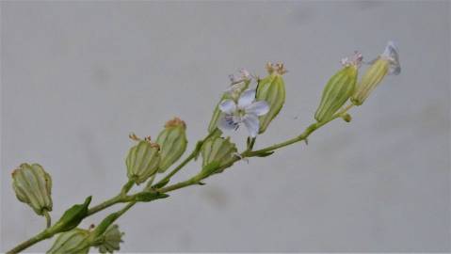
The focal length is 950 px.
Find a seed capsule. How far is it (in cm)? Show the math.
Pixel: (271, 93)
Edges: (263, 132), (276, 64)
Size in pixels = sqrt((276 - 263)^2 + (132 - 64)^2) = 69 px
Physical size ≈ 1.0 cm
Depth = focal length * physical size / size in pixels = 950 * 1.0 / 69 = 13.8 cm
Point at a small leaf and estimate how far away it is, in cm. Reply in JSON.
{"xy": [149, 196], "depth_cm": 13.6}
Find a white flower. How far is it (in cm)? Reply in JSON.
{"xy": [243, 113], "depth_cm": 13.4}
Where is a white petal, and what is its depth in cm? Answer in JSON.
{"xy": [393, 57], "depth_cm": 14.5}
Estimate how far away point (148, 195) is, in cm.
13.6
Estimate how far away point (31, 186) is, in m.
0.143
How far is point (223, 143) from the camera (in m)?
0.137
